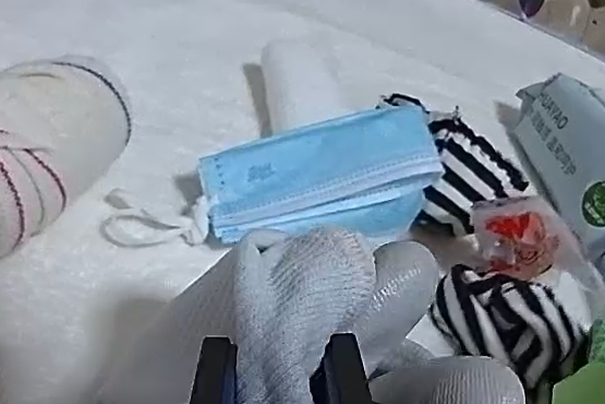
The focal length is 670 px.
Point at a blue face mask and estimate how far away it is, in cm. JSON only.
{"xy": [361, 171], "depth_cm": 22.8}
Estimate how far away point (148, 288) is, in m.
0.21
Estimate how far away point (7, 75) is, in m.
0.20
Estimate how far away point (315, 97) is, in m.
0.30
